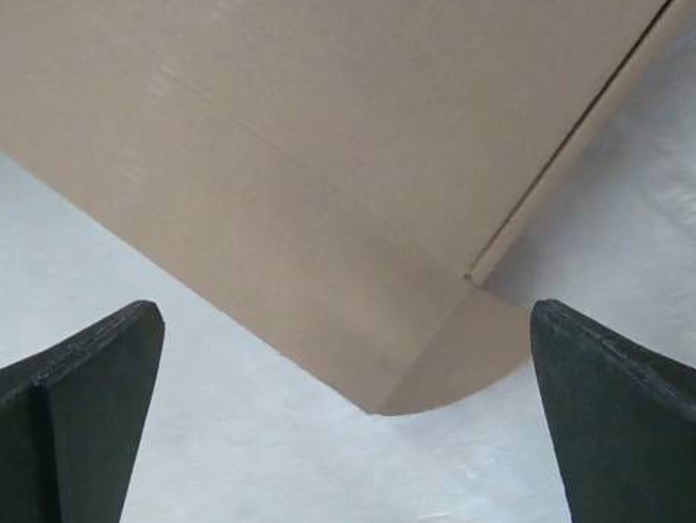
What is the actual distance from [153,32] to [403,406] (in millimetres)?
149

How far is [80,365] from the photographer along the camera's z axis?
4.15 inches

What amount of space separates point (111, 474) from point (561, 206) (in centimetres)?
19.1

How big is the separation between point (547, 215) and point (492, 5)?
9.5 cm

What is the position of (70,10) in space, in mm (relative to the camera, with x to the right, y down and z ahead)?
(-92, -83, 207)

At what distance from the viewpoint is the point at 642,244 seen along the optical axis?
0.802 feet

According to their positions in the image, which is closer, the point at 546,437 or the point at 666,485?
the point at 666,485

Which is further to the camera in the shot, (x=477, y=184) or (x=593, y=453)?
(x=477, y=184)

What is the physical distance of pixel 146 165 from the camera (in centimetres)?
21.2

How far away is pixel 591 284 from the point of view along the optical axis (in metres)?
0.251

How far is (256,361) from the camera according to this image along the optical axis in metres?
0.286

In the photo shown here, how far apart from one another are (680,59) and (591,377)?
6.67 inches

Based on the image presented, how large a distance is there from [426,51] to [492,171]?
4.1cm

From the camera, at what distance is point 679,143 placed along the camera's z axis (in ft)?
0.771

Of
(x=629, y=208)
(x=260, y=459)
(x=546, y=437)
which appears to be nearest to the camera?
(x=629, y=208)

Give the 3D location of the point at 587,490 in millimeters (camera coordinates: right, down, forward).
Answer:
(44, 42, 117)

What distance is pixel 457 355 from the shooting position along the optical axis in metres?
0.214

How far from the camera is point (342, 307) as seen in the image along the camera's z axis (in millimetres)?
209

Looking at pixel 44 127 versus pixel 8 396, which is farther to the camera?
pixel 44 127

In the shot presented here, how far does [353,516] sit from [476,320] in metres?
0.133

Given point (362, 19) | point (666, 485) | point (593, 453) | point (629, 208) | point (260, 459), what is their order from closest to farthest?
point (666, 485) → point (593, 453) → point (362, 19) → point (629, 208) → point (260, 459)

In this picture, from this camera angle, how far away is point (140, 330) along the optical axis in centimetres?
13.4

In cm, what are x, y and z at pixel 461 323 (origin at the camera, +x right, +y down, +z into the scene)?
(3.7, 2.0, 20.7)
